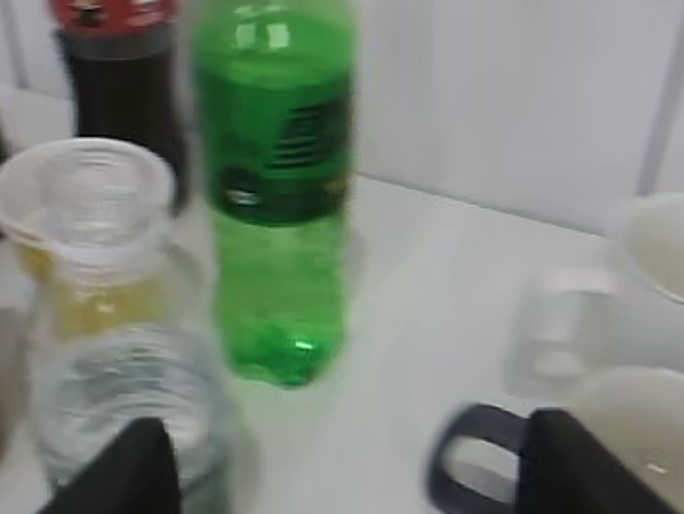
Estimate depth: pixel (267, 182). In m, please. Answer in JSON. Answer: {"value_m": 0.331}
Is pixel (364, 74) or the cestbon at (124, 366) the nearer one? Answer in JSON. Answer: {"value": "cestbon at (124, 366)"}
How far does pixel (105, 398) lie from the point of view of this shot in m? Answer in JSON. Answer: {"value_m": 0.241}
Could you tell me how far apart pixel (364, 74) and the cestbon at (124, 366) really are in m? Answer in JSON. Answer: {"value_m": 0.305}
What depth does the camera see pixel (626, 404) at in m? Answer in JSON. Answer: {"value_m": 0.301}
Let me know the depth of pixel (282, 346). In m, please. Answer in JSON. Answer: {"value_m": 0.384}
